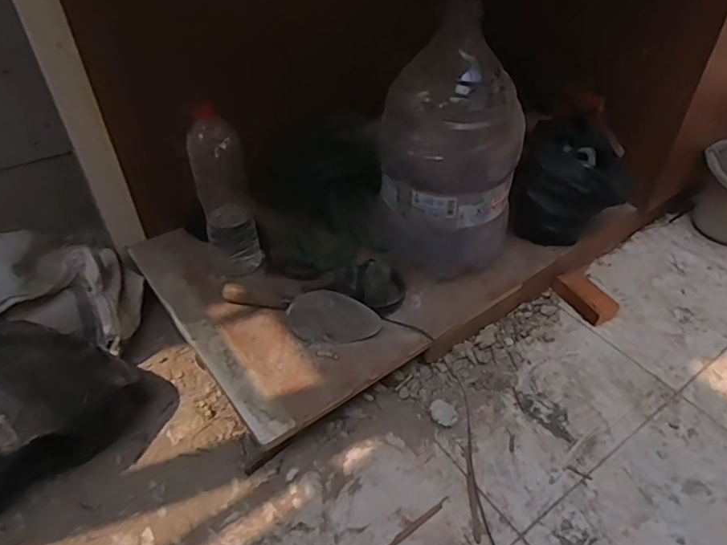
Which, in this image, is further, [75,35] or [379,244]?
[379,244]

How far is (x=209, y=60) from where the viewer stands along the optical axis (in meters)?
1.016

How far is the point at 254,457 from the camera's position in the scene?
784 millimetres

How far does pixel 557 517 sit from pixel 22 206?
1.159m

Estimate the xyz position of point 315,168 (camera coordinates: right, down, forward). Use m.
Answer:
(-0.101, -0.222, 1.096)

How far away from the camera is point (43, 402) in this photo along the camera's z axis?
711mm

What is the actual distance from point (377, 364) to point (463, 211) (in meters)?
0.287

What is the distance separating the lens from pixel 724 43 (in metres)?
1.441

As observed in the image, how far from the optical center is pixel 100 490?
0.746 m

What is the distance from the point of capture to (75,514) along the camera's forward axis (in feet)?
2.362

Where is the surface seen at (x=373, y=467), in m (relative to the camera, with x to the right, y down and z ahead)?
(0.017, 0.294, 0.773)

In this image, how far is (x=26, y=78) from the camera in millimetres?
989

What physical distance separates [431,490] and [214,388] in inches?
15.42

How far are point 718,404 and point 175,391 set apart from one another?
91.7cm

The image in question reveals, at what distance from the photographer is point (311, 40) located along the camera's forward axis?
1078 mm

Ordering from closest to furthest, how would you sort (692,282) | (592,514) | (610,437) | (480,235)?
(592,514) < (610,437) < (480,235) < (692,282)

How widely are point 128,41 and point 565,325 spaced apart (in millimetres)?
944

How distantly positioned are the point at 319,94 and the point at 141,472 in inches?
31.29

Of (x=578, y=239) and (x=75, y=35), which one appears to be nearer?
(x=75, y=35)

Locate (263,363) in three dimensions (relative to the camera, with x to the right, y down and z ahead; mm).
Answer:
(-157, 144, 821)

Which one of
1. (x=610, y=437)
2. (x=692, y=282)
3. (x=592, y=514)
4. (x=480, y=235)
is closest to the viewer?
(x=592, y=514)

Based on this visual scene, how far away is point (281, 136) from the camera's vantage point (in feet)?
3.592

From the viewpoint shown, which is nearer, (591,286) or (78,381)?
(78,381)
